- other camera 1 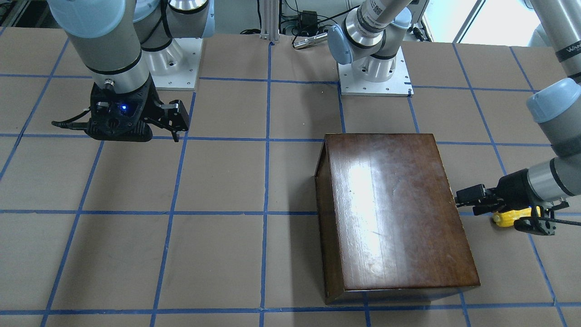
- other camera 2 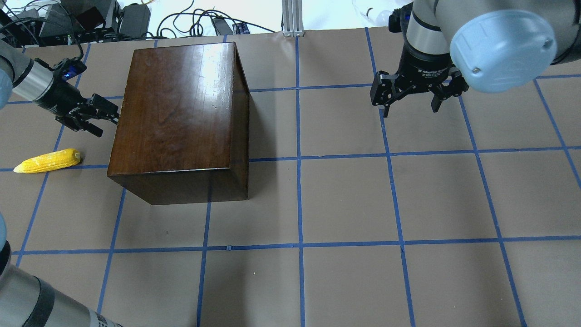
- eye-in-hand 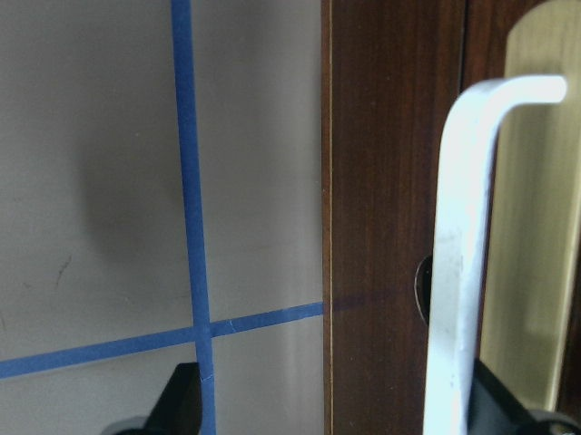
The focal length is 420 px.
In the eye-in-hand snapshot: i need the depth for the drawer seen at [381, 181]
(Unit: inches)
8.2

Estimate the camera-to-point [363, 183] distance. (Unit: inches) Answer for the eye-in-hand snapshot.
8.8

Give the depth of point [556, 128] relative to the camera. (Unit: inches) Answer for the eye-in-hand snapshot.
4.6

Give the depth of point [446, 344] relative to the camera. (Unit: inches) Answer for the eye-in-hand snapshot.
5.0

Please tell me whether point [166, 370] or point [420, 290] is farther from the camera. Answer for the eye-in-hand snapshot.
point [166, 370]

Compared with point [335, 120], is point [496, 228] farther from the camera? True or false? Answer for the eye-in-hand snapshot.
False.

